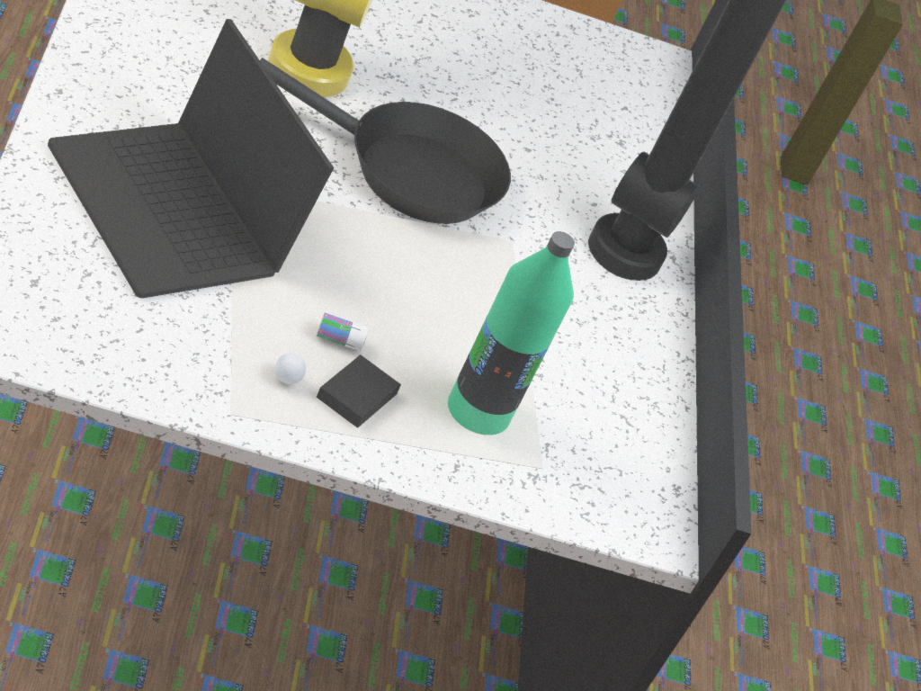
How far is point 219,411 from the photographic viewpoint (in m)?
2.455

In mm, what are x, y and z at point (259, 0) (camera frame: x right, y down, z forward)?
(-313, -537, 3092)

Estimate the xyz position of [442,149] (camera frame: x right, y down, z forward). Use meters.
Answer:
(-0.028, -0.293, 2.971)

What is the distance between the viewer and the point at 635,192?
2.828 meters

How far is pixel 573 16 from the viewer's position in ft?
11.018

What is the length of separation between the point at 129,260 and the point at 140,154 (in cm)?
21.6

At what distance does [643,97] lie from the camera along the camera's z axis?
128.18 inches

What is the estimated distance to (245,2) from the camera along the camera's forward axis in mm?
3076

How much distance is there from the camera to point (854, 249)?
4467mm

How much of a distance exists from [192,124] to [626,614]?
0.916m

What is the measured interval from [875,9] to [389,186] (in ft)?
5.876

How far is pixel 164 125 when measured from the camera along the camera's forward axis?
278.4cm

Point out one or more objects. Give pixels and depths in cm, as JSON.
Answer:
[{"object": "box", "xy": [358, 390], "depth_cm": 252.9}, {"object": "ball", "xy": [290, 368], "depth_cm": 249.8}]

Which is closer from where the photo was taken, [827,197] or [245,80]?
[245,80]

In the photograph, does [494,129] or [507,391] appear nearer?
[507,391]

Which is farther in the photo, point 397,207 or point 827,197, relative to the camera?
point 827,197

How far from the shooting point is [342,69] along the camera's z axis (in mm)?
2976

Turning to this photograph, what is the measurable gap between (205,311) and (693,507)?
68.8 cm
